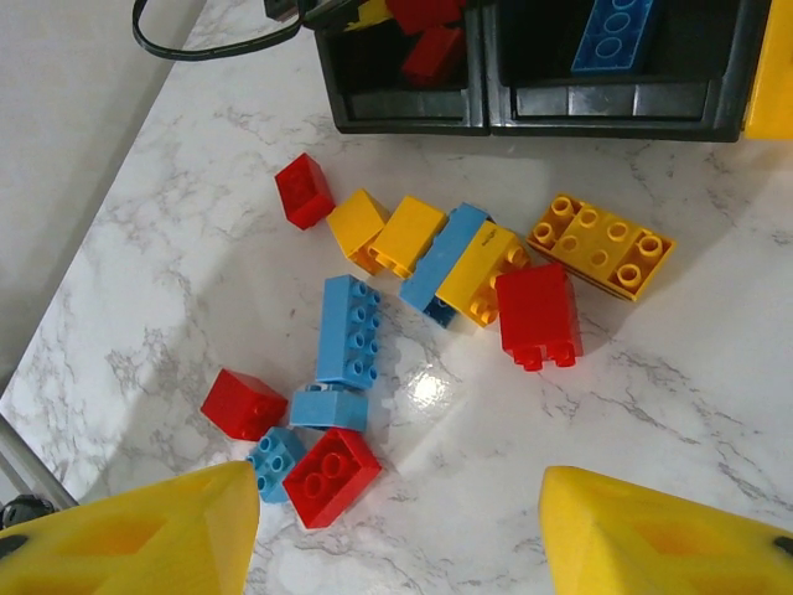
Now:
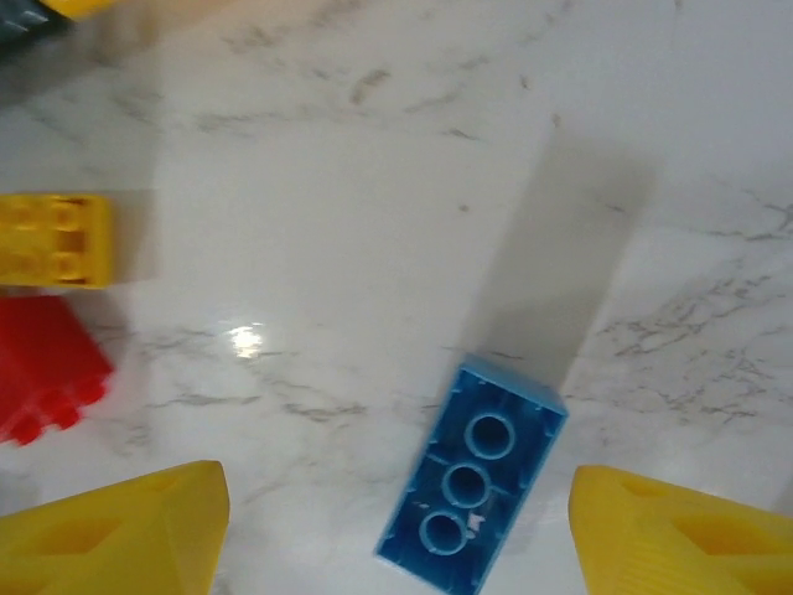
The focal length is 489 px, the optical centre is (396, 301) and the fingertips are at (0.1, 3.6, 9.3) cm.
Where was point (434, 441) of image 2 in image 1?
out of view
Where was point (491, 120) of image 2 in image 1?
out of view
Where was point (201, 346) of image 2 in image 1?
[667, 379]
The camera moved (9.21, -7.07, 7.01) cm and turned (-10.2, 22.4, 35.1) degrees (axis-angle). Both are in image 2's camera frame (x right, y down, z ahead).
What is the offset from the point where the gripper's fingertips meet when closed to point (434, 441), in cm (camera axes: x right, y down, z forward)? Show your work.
Match in image 1: out of view, so can't triangulate
Depth ≈ 13.7 cm
Right of the camera = (x - centre x) × depth / focal length = (434 - 396) × 13.7 / 489 = 1.1 cm
Down from the camera = (y - centre y) × depth / focal length = (441 - 301) × 13.7 / 489 = 3.9 cm
Offset = (right, down, depth) - fingertips = (1.1, 3.9, 13.7) - (0.1, 3.6, 9.3) = (1.0, 0.3, 4.4) cm
Between the fingers? no
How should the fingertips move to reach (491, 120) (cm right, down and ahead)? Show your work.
Match in image 1: out of view, so can't triangulate
Depth ≈ 14.9 cm
Right of the camera = (x - centre x) × depth / focal length = (491 - 396) × 14.9 / 489 = 2.9 cm
Down from the camera = (y - centre y) × depth / focal length = (120 - 301) × 14.9 / 489 = -5.5 cm
Offset = (right, down, depth) - fingertips = (2.9, -5.5, 14.9) - (0.1, 3.6, 9.3) = (2.8, -9.1, 5.6) cm
Between the fingers? no
